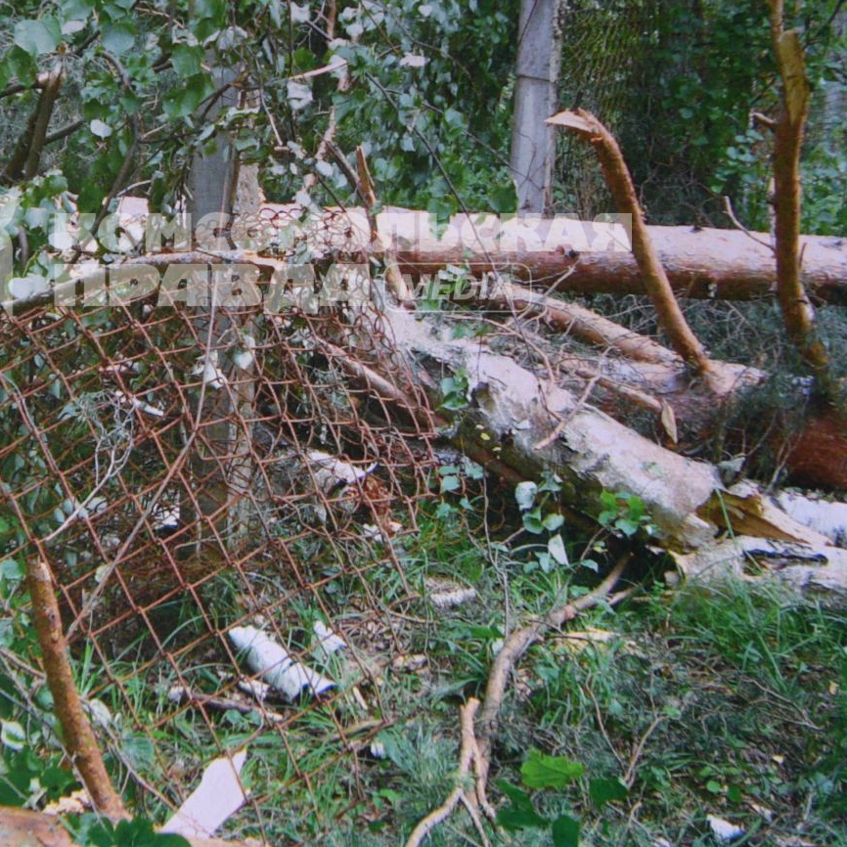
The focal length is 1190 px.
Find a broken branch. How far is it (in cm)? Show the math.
Position in the image: (67, 690)
Endpoints: (29, 556), (107, 817)
Size in pixels = √((107 - 29)² + (817 - 556)²) = 272 px
Actual size ≈ 46.0 cm
Depth = focal length · actual size / size in pixels = 1190 · 46.0 / 272 = 201.2 cm
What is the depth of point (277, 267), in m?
2.480
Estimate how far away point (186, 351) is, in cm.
240.9
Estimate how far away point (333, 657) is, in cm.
246.7
